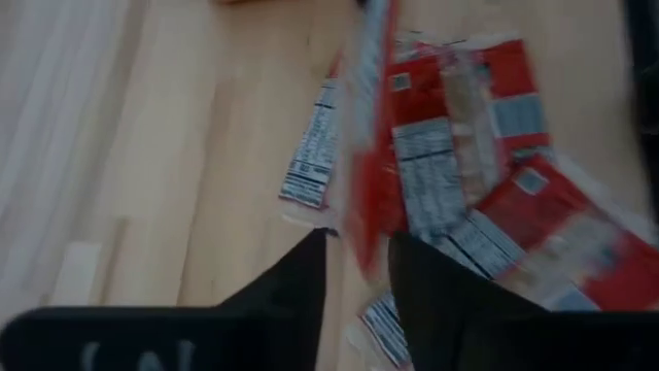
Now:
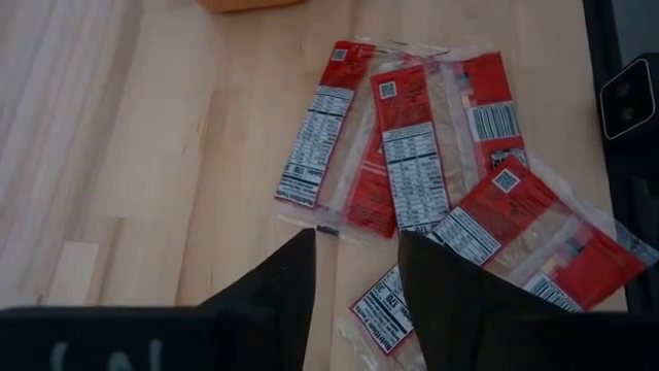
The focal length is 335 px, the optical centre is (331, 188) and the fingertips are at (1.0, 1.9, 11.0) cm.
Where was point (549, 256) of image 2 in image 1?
[579, 264]
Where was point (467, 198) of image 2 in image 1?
[487, 200]
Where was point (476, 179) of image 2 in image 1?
[496, 179]
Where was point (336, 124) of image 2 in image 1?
[344, 119]
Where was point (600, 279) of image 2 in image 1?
[636, 291]
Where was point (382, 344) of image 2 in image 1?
[391, 355]
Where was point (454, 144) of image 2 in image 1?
[472, 141]
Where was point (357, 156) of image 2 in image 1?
[366, 153]
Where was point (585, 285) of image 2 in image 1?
[619, 298]
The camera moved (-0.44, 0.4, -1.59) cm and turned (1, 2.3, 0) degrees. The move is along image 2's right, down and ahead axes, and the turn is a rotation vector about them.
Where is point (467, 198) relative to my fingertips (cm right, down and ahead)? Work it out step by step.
Same point in image 1: (487, 200)
Lens distortion: small
Corrected for the turn = (487, 200) rotated by (-1, -2.3, 0) degrees = (471, 206)
Shift in y = 206 - 198 = 8 px, too small to triangulate
Depth ≈ 23.1 cm
Right of the camera = (x - centre x) * depth / focal length = (467 - 331) * 23.1 / 335 = 9.4 cm
Down from the camera = (y - centre y) * depth / focal length = (198 - 188) * 23.1 / 335 = 0.7 cm
From the fingertips = (right, down, depth) - fingertips = (9.4, 0.7, 23.1) - (1.0, 1.9, 11.0) = (8.4, -1.2, 12.1) cm
Would closing now pinch that exact spot? no
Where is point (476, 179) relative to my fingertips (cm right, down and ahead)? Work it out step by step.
Same point in image 1: (496, 179)
Lens distortion: small
Corrected for the turn = (496, 179) rotated by (-1, -2.3, 0) degrees = (480, 185)
Shift in y = 185 - 179 = 6 px, too small to triangulate
Depth ≈ 23.8 cm
Right of the camera = (x - centre x) * depth / focal length = (476 - 331) * 23.8 / 335 = 10.3 cm
Down from the camera = (y - centre y) * depth / focal length = (179 - 188) * 23.8 / 335 = -0.6 cm
From the fingertips = (right, down, depth) - fingertips = (10.3, -0.6, 23.8) - (1.0, 1.9, 11.0) = (9.3, -2.5, 12.8) cm
Would closing now pinch that exact spot? no
